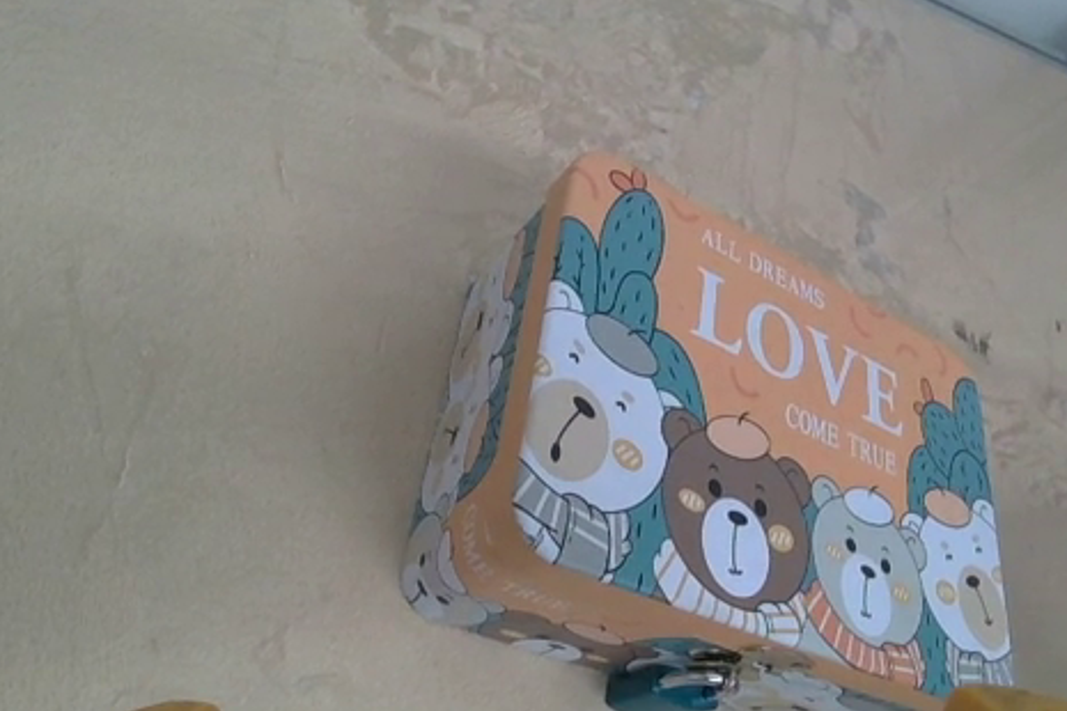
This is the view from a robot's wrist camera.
What is the maximum extent of the bear-printed LOVE box (centimeters)?
Answer:
~18.4 cm
Camera-to-bear-printed LOVE box range (centimeters)?
Answer:
~23.6 cm
